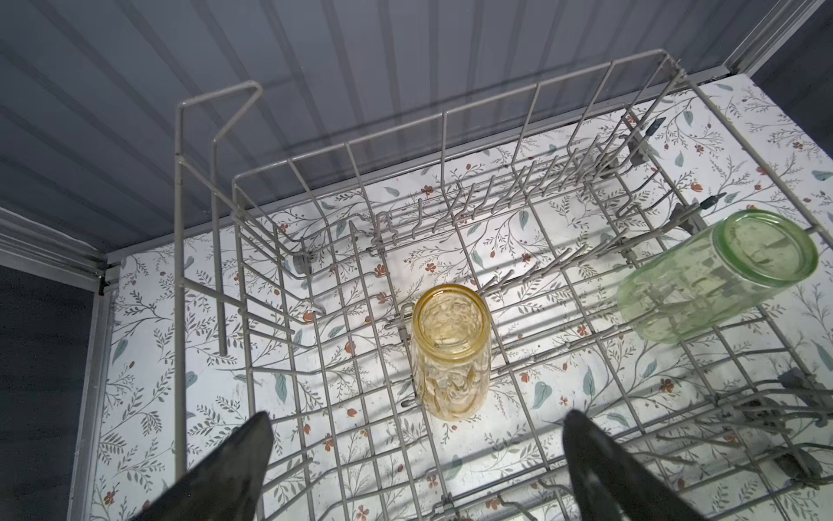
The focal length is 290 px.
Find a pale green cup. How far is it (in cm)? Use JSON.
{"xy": [693, 284], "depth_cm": 25.1}
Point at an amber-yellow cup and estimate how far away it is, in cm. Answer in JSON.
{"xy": [451, 356], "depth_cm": 20.8}
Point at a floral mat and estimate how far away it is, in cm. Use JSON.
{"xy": [148, 361], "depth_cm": 40.2}
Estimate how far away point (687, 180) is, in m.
0.453
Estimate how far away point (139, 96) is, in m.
0.320
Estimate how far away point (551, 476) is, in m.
0.324
